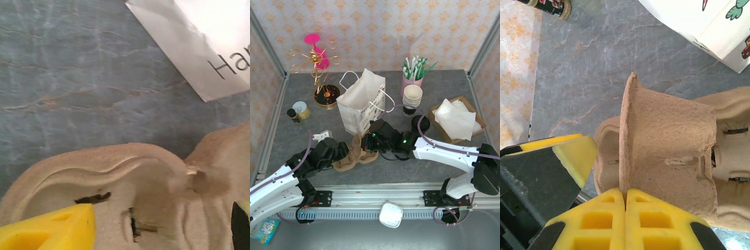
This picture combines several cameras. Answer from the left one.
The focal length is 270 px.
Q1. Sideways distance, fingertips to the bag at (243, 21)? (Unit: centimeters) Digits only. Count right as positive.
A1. 4.9

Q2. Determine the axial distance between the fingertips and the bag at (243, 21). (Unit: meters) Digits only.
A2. 0.104

